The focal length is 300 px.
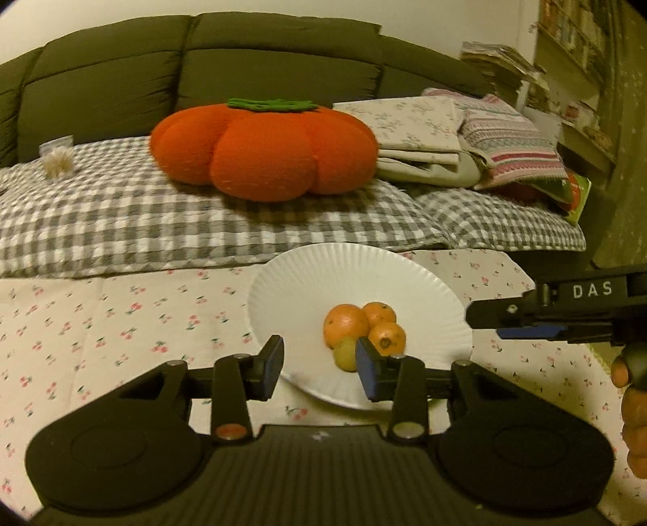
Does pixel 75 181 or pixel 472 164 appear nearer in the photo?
pixel 75 181

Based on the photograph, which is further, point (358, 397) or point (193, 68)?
point (193, 68)

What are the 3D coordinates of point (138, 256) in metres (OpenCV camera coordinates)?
(-0.208, -0.018, 0.302)

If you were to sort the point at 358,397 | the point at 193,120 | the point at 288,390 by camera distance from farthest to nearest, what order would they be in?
1. the point at 193,120
2. the point at 288,390
3. the point at 358,397

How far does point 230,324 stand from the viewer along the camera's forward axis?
276 millimetres

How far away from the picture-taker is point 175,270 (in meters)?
0.319

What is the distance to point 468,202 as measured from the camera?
0.523m

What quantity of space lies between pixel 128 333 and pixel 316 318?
18.7cm

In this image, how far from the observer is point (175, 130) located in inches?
12.69

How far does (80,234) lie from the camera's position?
28.0 centimetres

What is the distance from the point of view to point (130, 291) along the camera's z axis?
289mm

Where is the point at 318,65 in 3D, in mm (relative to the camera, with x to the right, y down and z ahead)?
(-2, -579, 703)

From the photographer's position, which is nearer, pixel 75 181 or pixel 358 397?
pixel 358 397

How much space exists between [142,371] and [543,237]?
0.739 m

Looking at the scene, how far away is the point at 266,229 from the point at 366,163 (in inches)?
6.39

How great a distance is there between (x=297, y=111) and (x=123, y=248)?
0.299 m

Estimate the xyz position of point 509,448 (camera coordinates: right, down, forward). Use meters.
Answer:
(0.041, 0.038, 0.047)

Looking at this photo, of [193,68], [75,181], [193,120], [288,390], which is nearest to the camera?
[288,390]

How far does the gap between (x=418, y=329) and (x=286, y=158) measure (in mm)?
235

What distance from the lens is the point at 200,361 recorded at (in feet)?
0.768

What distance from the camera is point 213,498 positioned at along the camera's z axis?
1.55 inches

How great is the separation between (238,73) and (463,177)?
63.3 centimetres

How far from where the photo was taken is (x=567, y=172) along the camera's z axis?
0.617 meters
